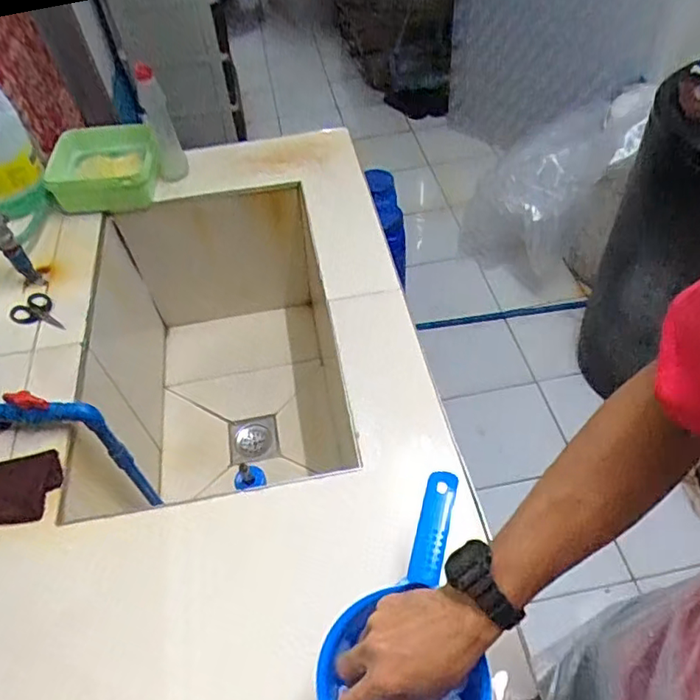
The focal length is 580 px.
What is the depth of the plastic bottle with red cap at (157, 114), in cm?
115.3
